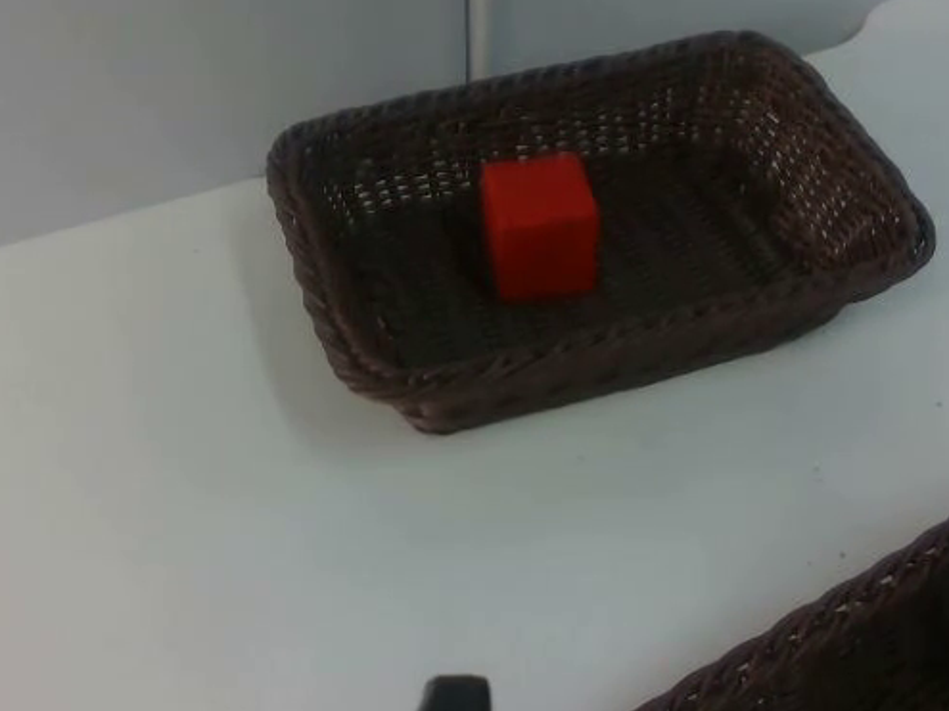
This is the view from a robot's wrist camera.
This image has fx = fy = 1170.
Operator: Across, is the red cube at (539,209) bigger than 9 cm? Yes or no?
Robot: no
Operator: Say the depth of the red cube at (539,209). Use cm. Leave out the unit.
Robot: 56.5
